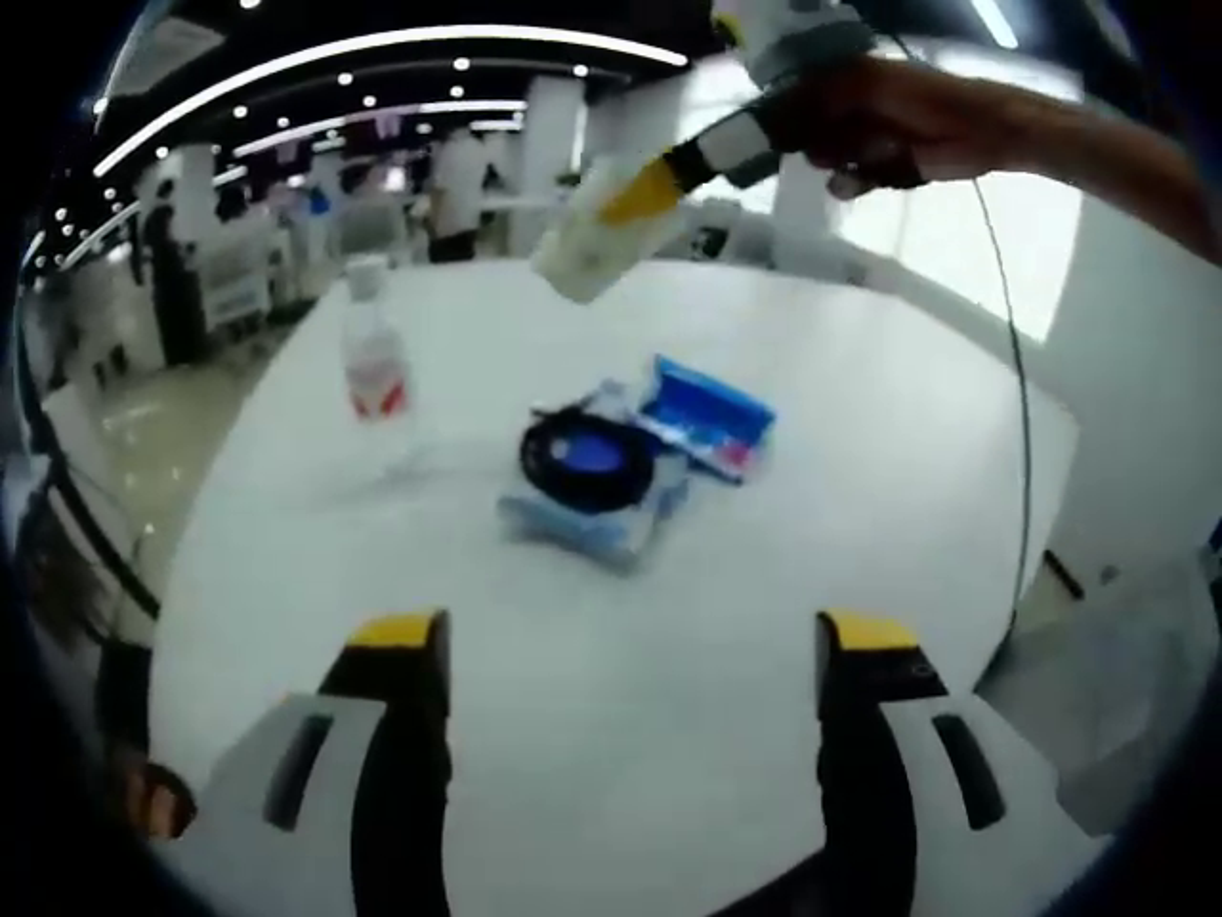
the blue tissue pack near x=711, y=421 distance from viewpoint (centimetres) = 37.4
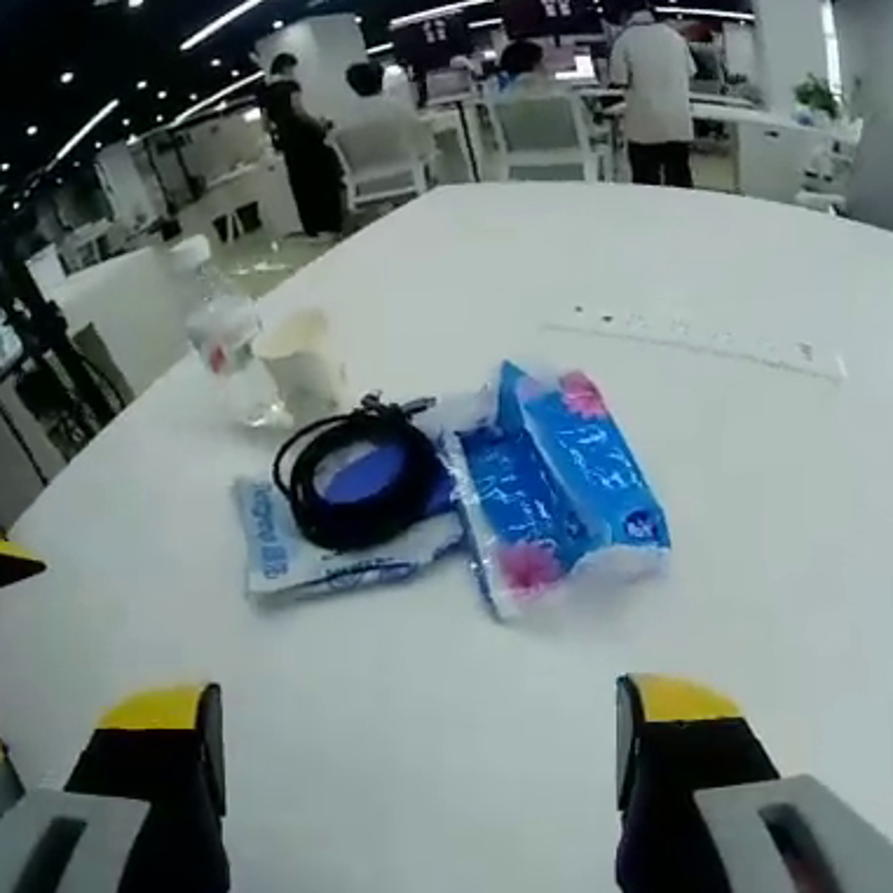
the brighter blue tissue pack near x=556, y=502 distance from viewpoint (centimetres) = 23.9
